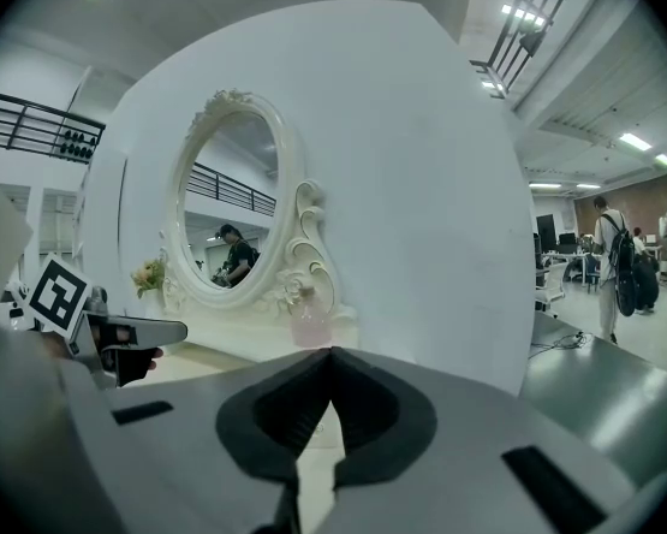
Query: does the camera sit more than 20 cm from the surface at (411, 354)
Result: Yes.
